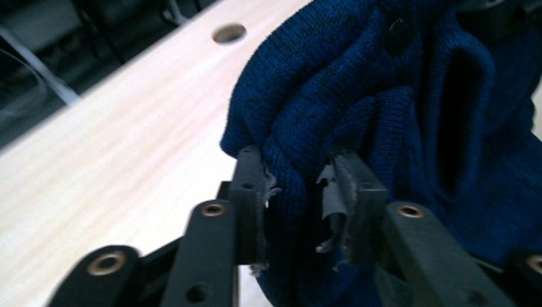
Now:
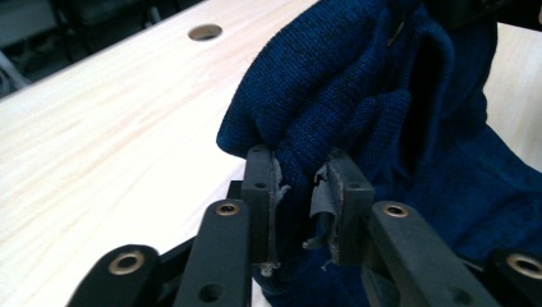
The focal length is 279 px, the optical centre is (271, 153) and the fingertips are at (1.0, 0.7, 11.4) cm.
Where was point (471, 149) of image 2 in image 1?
[515, 163]
